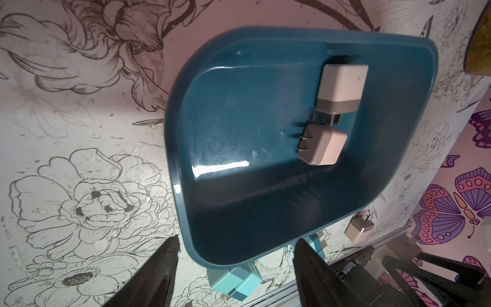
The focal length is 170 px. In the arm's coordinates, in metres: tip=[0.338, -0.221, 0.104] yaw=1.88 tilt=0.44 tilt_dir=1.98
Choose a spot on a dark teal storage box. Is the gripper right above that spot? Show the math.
Dark teal storage box: at (175, 149)
Where the gripper would land: (199, 168)
Gap right in the picture ≈ -0.022 m
Gap up in the picture ≈ 0.051 m
Picture right, in the arm's axes = (cos(yaw), sin(yaw)) = (cos(1.88), sin(1.88)) = (-0.304, 0.953)
Picture up, in the arm's axes = (-sin(yaw), cos(yaw)) = (-0.953, -0.304)
Move = gap right × picture right + gap up × picture up = -0.022 × (-0.304, 0.953) + 0.051 × (-0.953, -0.304) = (-0.042, -0.036) m
Goal = tip + move = (0.338, -0.221) + (-0.042, -0.036) = (0.296, -0.257) m
Length of the move = √((-0.042)² + (-0.036)²) = 0.055 m
Lined up (within 0.02 m)? 0.055 ≥ 0.02, so no
